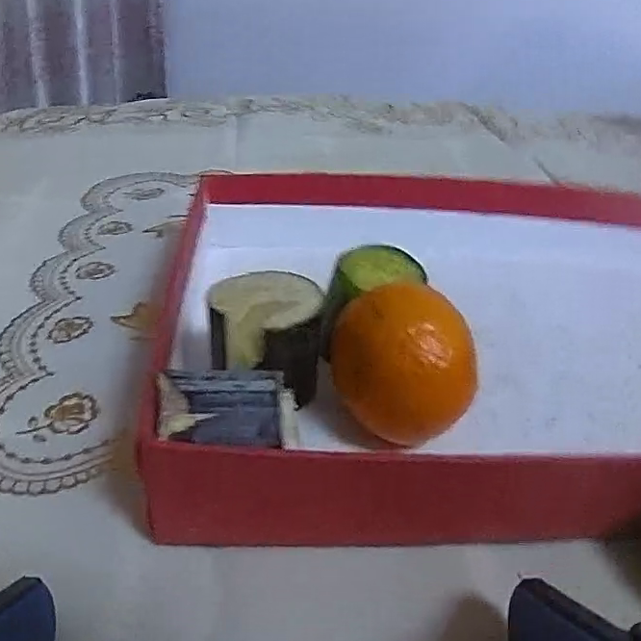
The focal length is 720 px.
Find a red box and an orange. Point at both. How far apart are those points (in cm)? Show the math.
Red box: at (348, 493), depth: about 16.4 cm
Orange: at (401, 350), depth: about 18.7 cm
Offset in the image plane: about 3.8 cm
Depth offset = 18.7 - 16.4 = 2.3 cm
Straight-line distance = sqrt(offset in the image plane^2 + depth offset^2) = sqrt(3.8^2 + 2.3^2) = 4.4 cm
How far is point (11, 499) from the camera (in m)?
0.19
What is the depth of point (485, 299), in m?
0.28
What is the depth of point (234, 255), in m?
0.31
